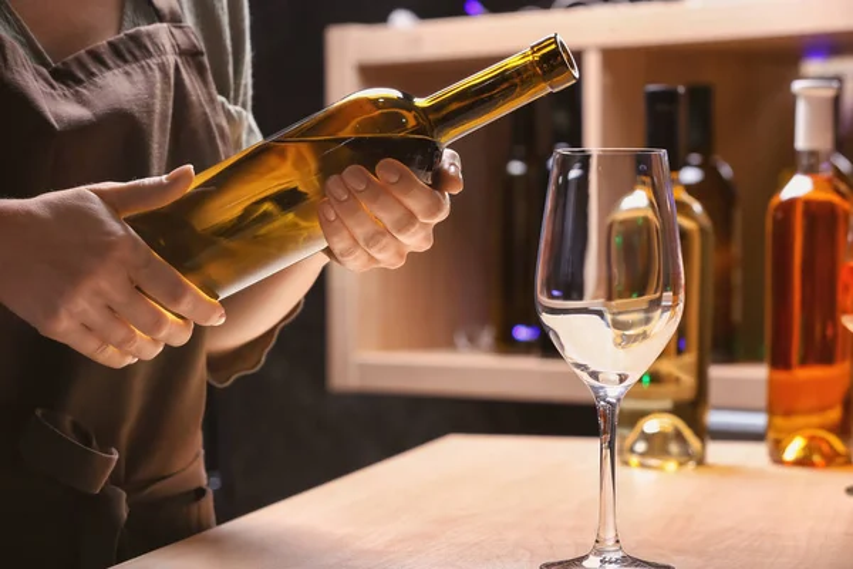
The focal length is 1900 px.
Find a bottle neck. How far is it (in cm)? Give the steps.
Position in the image: (499, 90)
Edge pixels: (431, 123), (570, 54)
Span in pixels = sqrt((570 - 431)**2 + (123 - 54)**2) = 155 px
True span ~ 9.5 cm
Distance = focal length * true span / span in pixels = 1900 * 9.5 / 155 = 116.5 cm
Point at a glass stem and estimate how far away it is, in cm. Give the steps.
Position in the image: (607, 472)
Edge pixels: (606, 552), (607, 393)
Span in pixels = sqrt((607 - 606)**2 + (552 - 393)**2) = 159 px
True span ~ 9.3 cm
Distance = focal length * true span / span in pixels = 1900 * 9.3 / 159 = 111.1 cm
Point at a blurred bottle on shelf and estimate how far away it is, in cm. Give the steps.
Position in the image: (687, 356)
Edge pixels: (670, 470), (681, 88)
Span in pixels = sqrt((681 - 670)**2 + (470 - 88)**2) = 382 px
True span ~ 29.5 cm
Distance = focal length * true span / span in pixels = 1900 * 29.5 / 382 = 146.7 cm
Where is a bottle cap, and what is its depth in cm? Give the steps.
Position in the image: (815, 114)
Edge pixels: (813, 150), (816, 78)
Span in pixels = sqrt((816 - 813)**2 + (150 - 78)**2) = 72 px
True span ~ 5.5 cm
Distance = focal length * true span / span in pixels = 1900 * 5.5 / 72 = 145.1 cm
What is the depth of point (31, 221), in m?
1.103
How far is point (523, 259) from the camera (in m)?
1.919
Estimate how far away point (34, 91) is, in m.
1.234
